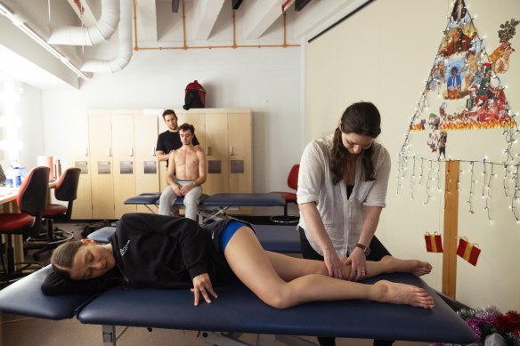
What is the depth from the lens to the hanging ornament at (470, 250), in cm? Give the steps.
Opposite edges: (457, 244), (478, 257)
True span parallel to the image plane: about 12.3 cm
Span in pixels = sqrt((478 - 457)^2 + (257 - 244)^2) = 25 px
Focal length: about 340 px
Distance from the camera = focal length * true span / span in pixels = 340 * 12.3 / 25 = 167.3 cm
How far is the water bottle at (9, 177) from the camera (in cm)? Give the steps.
Opposite edges: (8, 169), (9, 186)
True span parallel to the image plane: about 18.7 cm
Span in pixels = sqrt((9 - 8)^2 + (186 - 169)^2) = 17 px
Distance from the camera = focal length * true span / span in pixels = 340 * 18.7 / 17 = 374.0 cm
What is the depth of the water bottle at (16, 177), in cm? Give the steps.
Opposite edges: (17, 164), (17, 187)
True span parallel to the image plane: about 24.2 cm
Span in pixels = 187 - 164 = 23 px
Distance from the camera = focal length * true span / span in pixels = 340 * 24.2 / 23 = 357.7 cm
